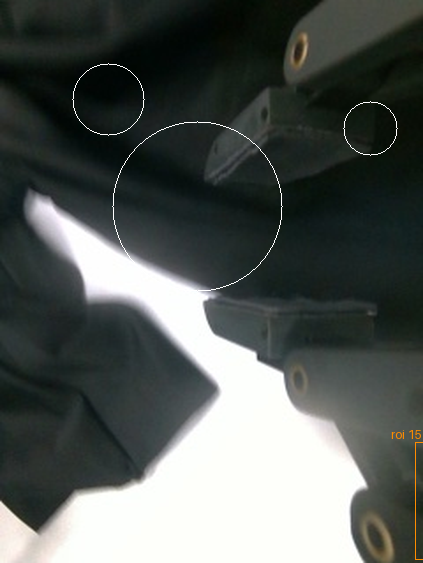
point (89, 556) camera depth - 17.3 centimeters.
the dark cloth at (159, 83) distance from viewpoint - 12.8 centimeters.
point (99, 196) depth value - 15.0 centimeters.
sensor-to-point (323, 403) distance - 6.3 centimeters.
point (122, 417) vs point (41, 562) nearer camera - Point (122, 417).
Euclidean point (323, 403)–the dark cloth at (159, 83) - 11.5 centimeters.
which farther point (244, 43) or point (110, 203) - Point (110, 203).
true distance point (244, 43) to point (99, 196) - 7.7 centimeters.
